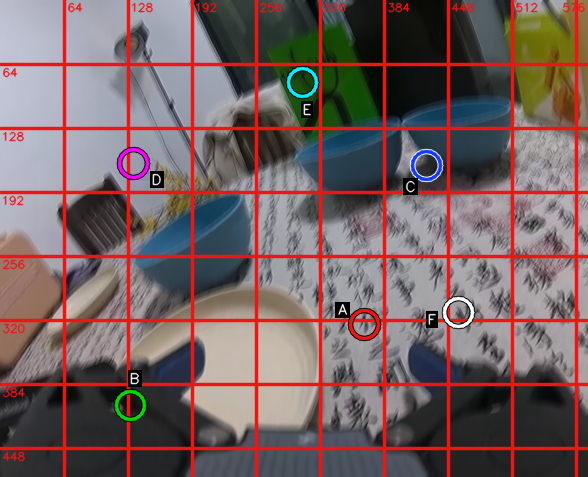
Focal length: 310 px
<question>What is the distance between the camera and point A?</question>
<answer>About 8.3 inches.</answer>
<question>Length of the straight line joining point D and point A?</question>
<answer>Close to 69.8 inches.</answer>
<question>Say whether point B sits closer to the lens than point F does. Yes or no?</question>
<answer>yes</answer>
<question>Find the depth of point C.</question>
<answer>Roughly 16.3 inches from the viewpoint.</answer>
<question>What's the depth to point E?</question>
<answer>Its depth is about 24.8 inches.</answer>
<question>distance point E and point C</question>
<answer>I get 14.4 inches.</answer>
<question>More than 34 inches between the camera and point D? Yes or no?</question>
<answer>yes</answer>
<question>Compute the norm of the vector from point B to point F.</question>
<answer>Best guess: 7.5 inches.</answer>
